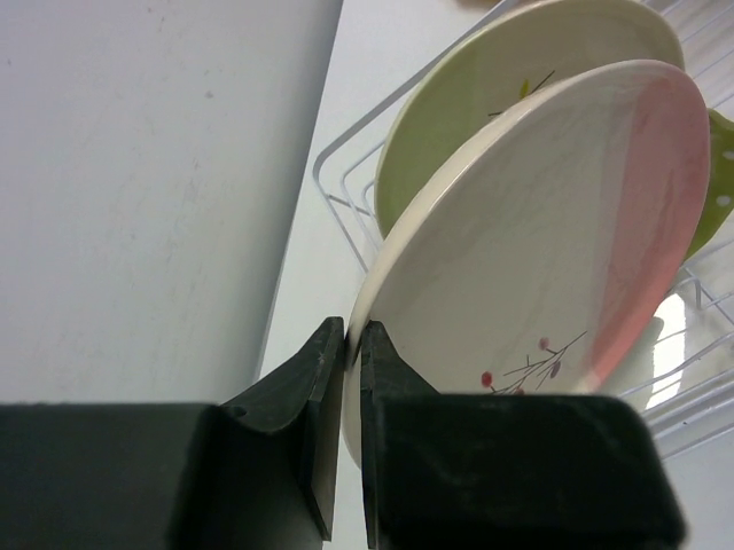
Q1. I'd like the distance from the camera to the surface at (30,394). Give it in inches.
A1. 14.1 inches.

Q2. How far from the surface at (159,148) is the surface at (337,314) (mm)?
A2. 250 millimetres.

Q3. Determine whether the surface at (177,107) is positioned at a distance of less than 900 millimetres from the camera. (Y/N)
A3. Y.

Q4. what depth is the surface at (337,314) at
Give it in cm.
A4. 51.0 centimetres.

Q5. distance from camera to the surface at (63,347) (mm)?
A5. 378 millimetres.

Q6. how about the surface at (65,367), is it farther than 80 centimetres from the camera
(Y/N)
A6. N.

